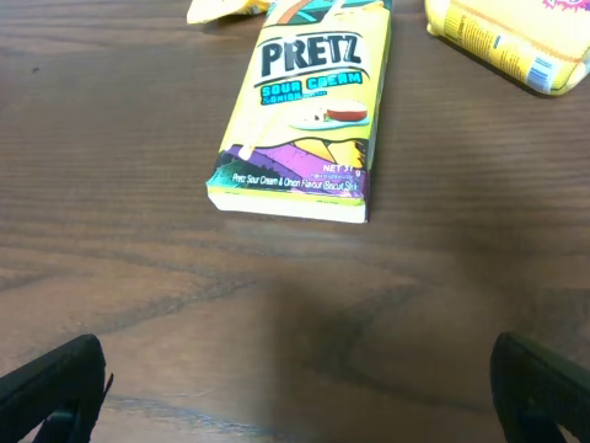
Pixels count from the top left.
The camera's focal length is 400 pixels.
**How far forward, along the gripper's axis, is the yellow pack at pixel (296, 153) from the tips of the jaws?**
The yellow pack at pixel (296, 153): 4.5 inches.

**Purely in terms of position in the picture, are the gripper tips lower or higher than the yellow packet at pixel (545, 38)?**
The gripper tips are lower in the picture.

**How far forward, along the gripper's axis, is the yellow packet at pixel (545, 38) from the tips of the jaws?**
The yellow packet at pixel (545, 38): 5.6 inches.

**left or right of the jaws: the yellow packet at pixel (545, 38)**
Confirmed: right.

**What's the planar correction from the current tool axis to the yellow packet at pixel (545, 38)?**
It's 4.9 inches right and 2.8 inches up in the gripper's frame.

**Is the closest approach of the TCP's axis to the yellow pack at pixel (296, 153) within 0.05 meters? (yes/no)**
yes

